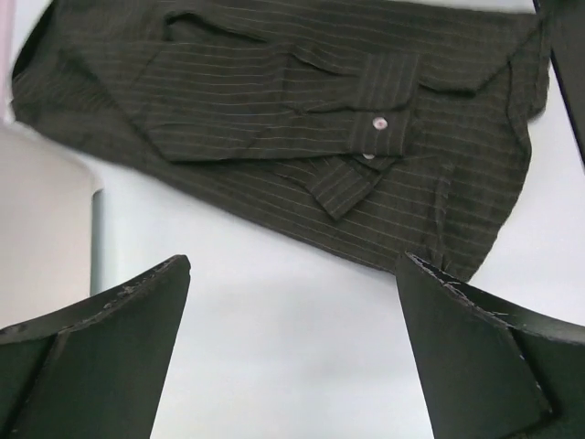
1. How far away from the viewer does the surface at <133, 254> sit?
0.402 metres.
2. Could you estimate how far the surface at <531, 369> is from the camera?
0.065 metres.
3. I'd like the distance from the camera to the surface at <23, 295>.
0.319 metres.
